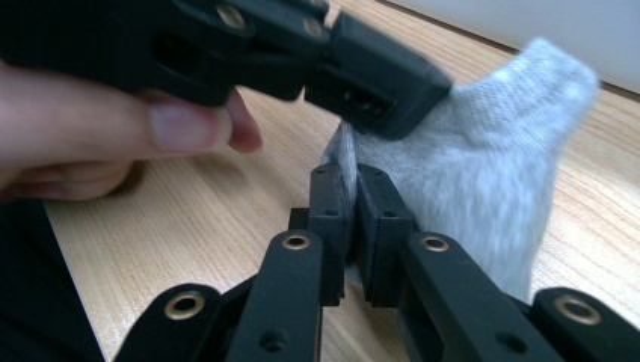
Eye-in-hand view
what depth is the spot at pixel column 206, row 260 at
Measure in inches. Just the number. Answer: 4.7
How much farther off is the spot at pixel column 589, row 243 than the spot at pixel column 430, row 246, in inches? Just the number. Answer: 1.4
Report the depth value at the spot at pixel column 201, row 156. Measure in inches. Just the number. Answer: 5.9
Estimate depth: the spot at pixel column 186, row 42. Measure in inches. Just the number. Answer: 2.7
